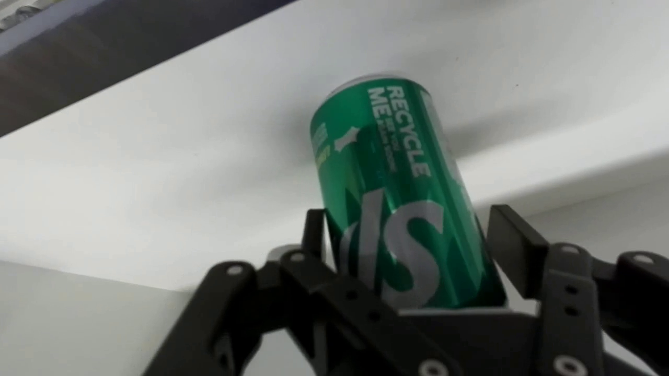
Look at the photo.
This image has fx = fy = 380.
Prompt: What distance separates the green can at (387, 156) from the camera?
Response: roughly 13.9 cm

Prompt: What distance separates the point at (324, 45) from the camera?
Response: roughly 13.7 cm

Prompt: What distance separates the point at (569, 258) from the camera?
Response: roughly 11.5 cm

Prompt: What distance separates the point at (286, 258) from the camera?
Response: roughly 11.7 cm

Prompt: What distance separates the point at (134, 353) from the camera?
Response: roughly 32.1 cm

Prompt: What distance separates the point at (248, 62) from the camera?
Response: roughly 13.7 cm

